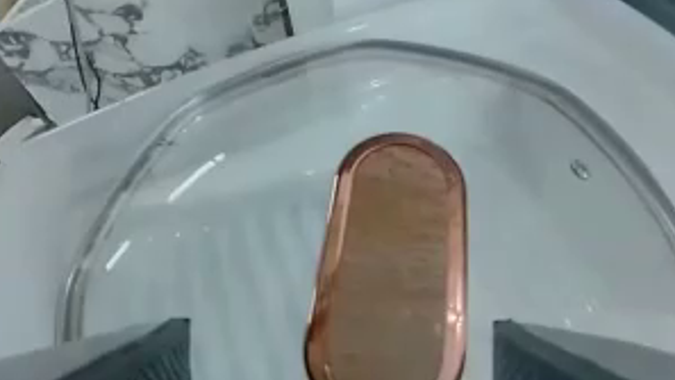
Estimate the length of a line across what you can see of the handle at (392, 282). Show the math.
Physical span ≈ 3.6 cm
Opposite edges: (317, 282), (467, 282)
Apparent span = 467 - 317 = 150 px
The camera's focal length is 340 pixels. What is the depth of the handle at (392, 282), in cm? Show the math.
Depth = focal length × physical span / apparent span = 340 × 3.6 / 150 = 8.2 cm
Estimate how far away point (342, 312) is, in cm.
7.5
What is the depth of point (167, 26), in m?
0.508
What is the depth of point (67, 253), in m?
0.163
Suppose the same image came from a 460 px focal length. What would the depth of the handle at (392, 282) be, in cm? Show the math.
Depth = focal length × physical span / apparent span = 460 × 3.6 / 150 = 11.0 cm
